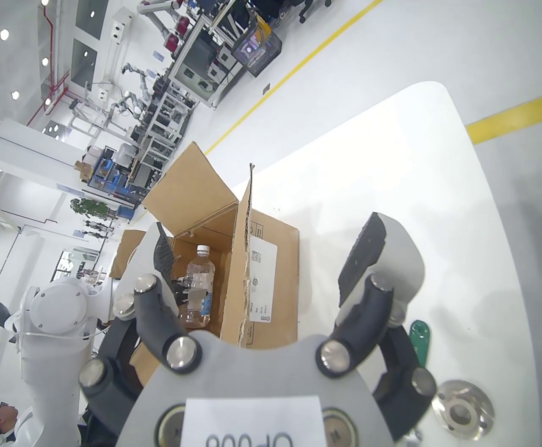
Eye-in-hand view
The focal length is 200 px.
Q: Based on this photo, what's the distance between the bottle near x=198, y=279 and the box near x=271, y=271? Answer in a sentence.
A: The box near x=271, y=271 lies at a distance from the bottle near x=198, y=279 of about 23.0 centimeters.
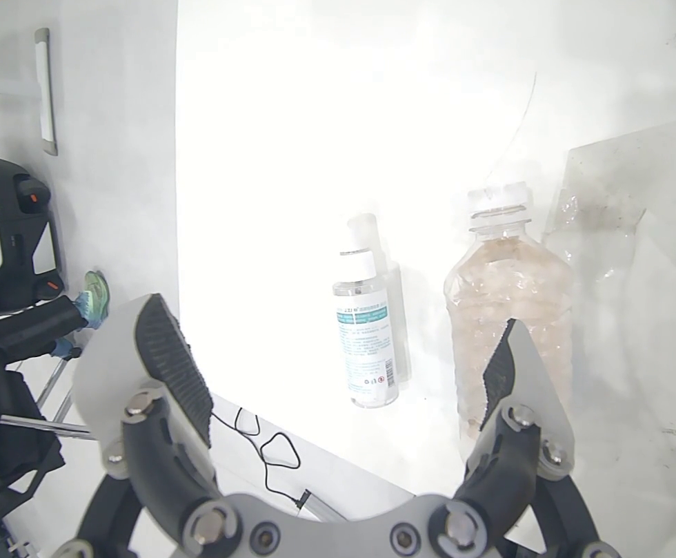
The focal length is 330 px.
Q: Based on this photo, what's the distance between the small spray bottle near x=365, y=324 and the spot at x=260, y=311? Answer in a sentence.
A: The spot at x=260, y=311 lies at a distance from the small spray bottle near x=365, y=324 of about 12.3 centimeters.
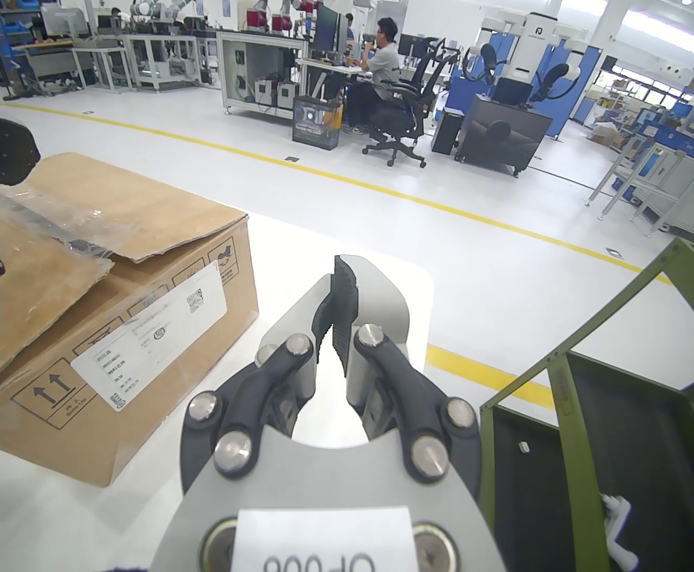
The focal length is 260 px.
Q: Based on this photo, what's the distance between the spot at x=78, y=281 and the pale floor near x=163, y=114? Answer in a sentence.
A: The pale floor near x=163, y=114 lies at a distance from the spot at x=78, y=281 of about 395.5 centimeters.
